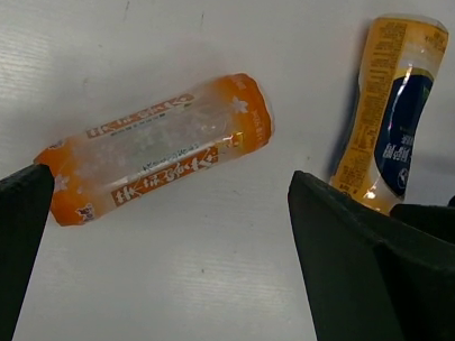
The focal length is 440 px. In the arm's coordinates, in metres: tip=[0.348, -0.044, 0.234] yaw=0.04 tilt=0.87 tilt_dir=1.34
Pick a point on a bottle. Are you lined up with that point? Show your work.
Bottle: at (112, 164)
Going straight down, the gripper lands at: (108, 136)
Error right in the picture: about 0.002 m
Error up in the picture: about -0.018 m
Picture right, in the arm's axes = (cos(yaw), sin(yaw)) = (cos(0.04), sin(0.04)) = (0.999, 0.040)
Picture up, in the arm's axes = (-sin(yaw), cos(yaw)) = (-0.040, 0.999)
Move = error right * picture right + error up * picture up = 0.002 * (0.999, 0.040) + (-0.018) * (-0.040, 0.999) = (0.003, -0.018) m
New position = tip + move = (0.348, -0.044) + (0.003, -0.018) = (0.351, -0.062) m
Length of the move = sqrt(0.003^2 + (-0.018)^2) = 0.018 m
Lined up (within 0.02 m)? 0.018 < 0.02, so yes
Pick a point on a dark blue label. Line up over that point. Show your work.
Dark blue label: at (409, 91)
Going straight down, the gripper lands at: (108, 136)
Error right in the picture: about 0.244 m
Error up in the picture: about 0.034 m
Picture right, in the arm's axes = (cos(yaw), sin(yaw)) = (cos(0.04), sin(0.04)) = (0.999, 0.040)
Picture up, in the arm's axes = (-sin(yaw), cos(yaw)) = (-0.040, 0.999)
Move = error right * picture right + error up * picture up = 0.244 * (0.999, 0.040) + 0.034 * (-0.040, 0.999) = (0.242, 0.044) m
New position = tip + move = (0.348, -0.044) + (0.242, 0.044) = (0.590, 0.000) m
Length of the move = sqrt(0.242^2 + 0.044^2) = 0.246 m
Lined up before the move (within 0.02 m)? 0.246 >= 0.02, so no
